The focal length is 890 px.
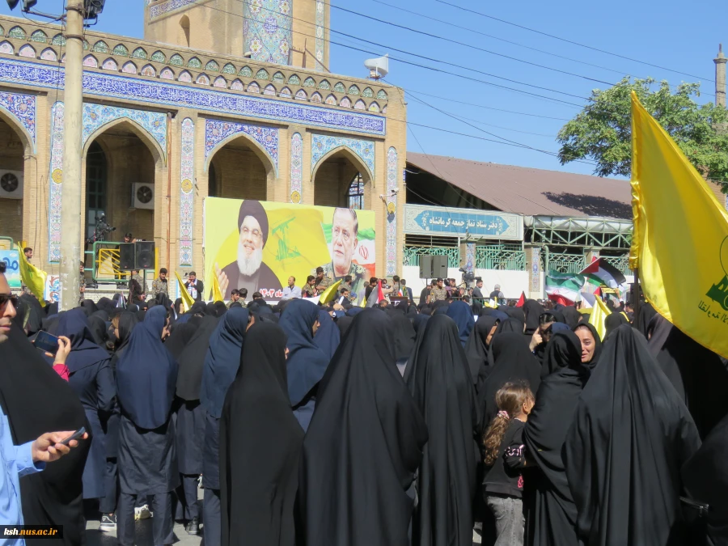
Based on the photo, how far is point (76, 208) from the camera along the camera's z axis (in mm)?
11219

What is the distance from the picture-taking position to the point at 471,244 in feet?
76.8

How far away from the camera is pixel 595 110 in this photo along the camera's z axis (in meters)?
25.7

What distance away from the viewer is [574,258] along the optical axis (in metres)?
25.7

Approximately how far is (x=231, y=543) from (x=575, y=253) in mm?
23125

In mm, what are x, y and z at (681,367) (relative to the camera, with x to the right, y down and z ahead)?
(1439, 429, 4027)

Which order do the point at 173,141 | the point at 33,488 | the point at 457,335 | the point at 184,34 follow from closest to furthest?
the point at 33,488, the point at 457,335, the point at 173,141, the point at 184,34

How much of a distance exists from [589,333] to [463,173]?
73.0 ft

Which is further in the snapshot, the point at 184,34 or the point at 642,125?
the point at 184,34

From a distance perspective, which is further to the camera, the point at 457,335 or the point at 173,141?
the point at 173,141

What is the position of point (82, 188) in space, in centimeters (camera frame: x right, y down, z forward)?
(-597, -179, 1888)

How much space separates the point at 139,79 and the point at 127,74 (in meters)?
0.27

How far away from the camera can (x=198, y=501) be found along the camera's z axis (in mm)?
6367

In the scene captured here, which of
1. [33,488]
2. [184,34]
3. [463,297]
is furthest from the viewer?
[184,34]

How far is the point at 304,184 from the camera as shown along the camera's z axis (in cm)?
2053

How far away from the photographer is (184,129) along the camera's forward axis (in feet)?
61.8

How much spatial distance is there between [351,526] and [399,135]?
18975mm

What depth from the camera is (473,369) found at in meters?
6.25

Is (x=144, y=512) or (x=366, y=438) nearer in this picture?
(x=366, y=438)

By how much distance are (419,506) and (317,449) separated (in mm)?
899

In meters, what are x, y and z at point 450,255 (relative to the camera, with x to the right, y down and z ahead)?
(2.27, -0.46, 23.19)

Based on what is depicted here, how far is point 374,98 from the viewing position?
71.2 ft

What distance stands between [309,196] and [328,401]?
55.7 feet
